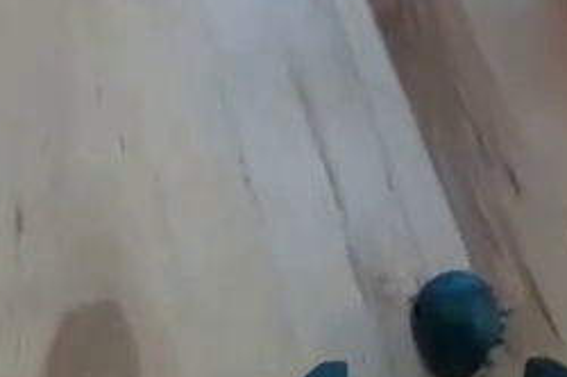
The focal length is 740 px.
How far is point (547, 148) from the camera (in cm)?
12.7
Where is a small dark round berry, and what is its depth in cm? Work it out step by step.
Location: (457, 319)
Opposite edges: (433, 281), (480, 366)
Apparent size = √((480 − 433)² + (366 − 281)²) = 97 px
Real size ≈ 1.5 cm
Depth = focal length × real size ÷ apparent size = 740 × 1.5 ÷ 97 = 11.4 cm
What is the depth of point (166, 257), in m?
0.13
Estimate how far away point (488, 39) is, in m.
0.14
